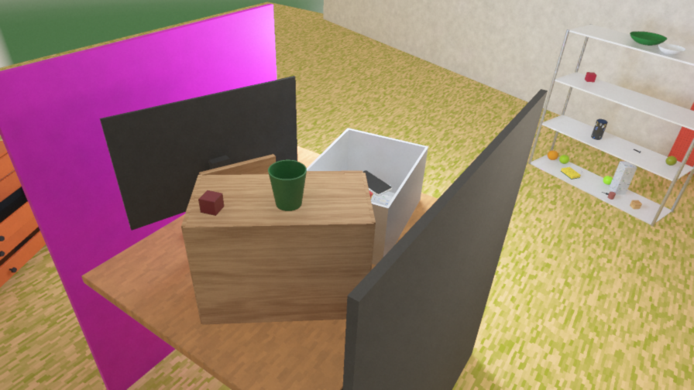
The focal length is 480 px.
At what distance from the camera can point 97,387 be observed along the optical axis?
184.9cm

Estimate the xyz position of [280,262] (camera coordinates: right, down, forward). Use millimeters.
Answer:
(-158, 162, 1134)

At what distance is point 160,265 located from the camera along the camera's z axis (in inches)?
55.45

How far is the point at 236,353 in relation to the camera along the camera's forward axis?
45.85 inches

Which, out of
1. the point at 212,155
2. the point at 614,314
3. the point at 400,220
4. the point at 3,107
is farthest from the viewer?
the point at 614,314

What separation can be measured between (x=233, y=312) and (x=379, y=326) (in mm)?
552

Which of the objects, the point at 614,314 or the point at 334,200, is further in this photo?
the point at 614,314

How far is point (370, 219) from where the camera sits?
1.103 m

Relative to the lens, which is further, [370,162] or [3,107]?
[370,162]

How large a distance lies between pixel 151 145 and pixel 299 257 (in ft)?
1.654

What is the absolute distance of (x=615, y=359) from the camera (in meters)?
2.043

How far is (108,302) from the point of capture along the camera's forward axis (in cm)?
162.5

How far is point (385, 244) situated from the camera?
139.8 centimetres

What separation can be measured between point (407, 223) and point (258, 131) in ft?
1.919

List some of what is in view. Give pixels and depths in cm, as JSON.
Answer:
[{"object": "monitor", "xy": [196, 143], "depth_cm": 132.9}, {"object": "phone", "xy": [376, 184], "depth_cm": 165.7}, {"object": "cup", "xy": [287, 188], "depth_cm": 106.9}, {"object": "cube", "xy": [211, 203], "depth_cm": 107.2}]

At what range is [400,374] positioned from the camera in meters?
1.037

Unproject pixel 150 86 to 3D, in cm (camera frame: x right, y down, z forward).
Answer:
(-60.8, -33.7, 147.1)

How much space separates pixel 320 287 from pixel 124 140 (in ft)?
2.030
